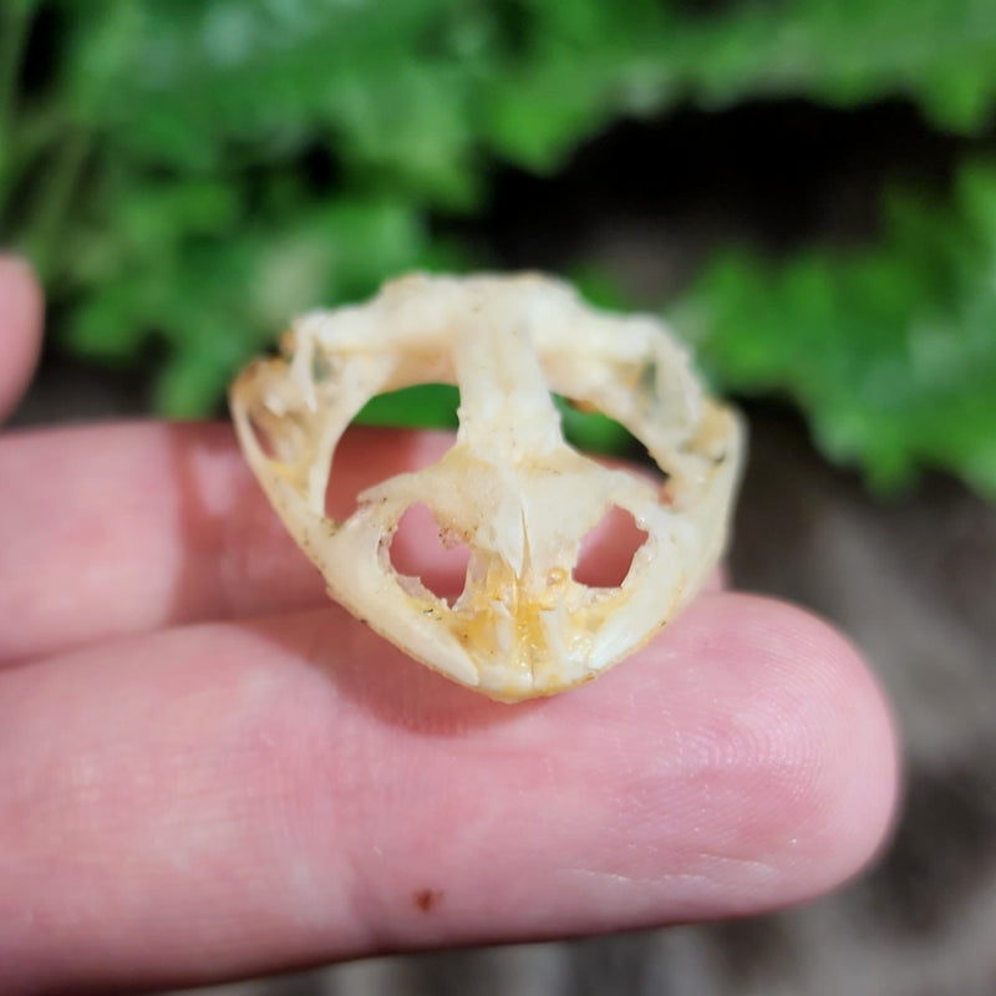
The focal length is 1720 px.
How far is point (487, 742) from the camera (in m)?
0.095
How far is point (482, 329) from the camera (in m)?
0.100
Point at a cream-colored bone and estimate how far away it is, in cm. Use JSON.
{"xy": [497, 473], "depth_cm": 9.2}
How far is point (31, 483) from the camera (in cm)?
11.6
